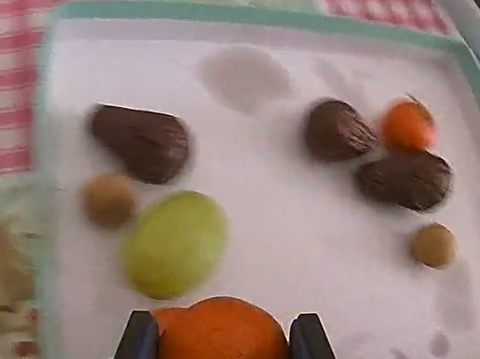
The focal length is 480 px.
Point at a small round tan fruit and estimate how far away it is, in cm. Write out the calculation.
Pixel: (109, 197)
Endpoints: (82, 201), (136, 201)
Apparent size = 136 - 82 = 54 px
Physical size ≈ 2.4 cm
Distance = focal length * physical size / apparent size = 480 * 2.4 / 54 = 21.3 cm
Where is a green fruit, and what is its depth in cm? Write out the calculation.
Pixel: (173, 250)
Endpoints: (143, 293), (208, 198)
Apparent size = sqrt((208 - 143)^2 + (293 - 198)^2) = 115 px
Physical size ≈ 4.9 cm
Distance = focal length * physical size / apparent size = 480 * 4.9 / 115 = 20.5 cm
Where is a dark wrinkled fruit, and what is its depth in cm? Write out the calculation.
Pixel: (147, 141)
Endpoints: (134, 177), (143, 111)
Apparent size = sqrt((143 - 134)^2 + (177 - 111)^2) = 67 px
Physical size ≈ 3.2 cm
Distance = focal length * physical size / apparent size = 480 * 3.2 / 67 = 22.9 cm
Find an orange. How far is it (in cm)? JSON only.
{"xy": [220, 348], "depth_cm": 10.2}
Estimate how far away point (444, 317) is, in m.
0.246
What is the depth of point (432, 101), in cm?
31.4
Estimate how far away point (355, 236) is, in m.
0.251
